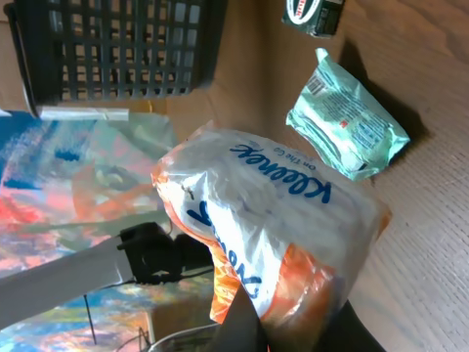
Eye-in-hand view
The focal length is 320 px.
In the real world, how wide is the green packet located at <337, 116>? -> approximately 61 millimetres
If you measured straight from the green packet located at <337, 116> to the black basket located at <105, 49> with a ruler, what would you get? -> approximately 385 millimetres
